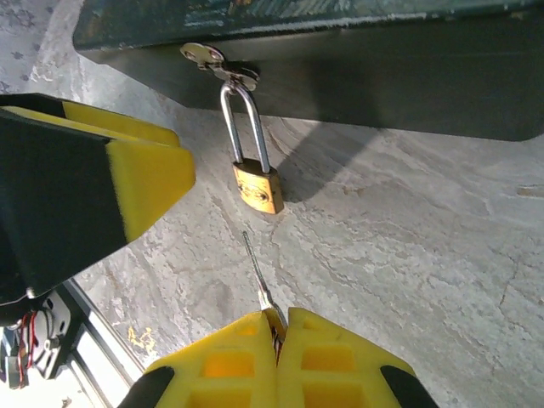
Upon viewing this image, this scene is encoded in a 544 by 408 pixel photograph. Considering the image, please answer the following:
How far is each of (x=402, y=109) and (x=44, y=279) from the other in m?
0.140

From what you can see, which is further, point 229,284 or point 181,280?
point 181,280

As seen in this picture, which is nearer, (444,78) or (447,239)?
(444,78)

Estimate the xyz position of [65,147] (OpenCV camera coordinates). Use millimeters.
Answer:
(-56, -15, 88)

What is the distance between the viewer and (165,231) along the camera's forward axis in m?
0.253

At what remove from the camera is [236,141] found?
0.600 feet

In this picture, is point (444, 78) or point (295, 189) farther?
point (295, 189)

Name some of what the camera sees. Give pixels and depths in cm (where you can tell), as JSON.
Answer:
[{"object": "painted box", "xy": [382, 76], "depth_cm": 11.6}, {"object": "key", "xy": [256, 270]}]

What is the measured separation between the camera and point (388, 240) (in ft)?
0.519

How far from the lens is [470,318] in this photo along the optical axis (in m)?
0.133

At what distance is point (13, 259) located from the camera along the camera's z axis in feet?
0.280

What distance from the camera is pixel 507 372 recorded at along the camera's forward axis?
0.405 ft

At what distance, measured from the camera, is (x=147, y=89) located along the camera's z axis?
0.305 metres

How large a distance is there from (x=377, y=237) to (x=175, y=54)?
5.13 inches

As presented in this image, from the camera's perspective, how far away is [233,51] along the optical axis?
131 millimetres

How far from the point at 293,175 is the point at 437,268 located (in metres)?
0.091

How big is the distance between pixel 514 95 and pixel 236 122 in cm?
16.6

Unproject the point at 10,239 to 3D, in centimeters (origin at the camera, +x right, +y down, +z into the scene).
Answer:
(-6.7, 0.9, 8.3)
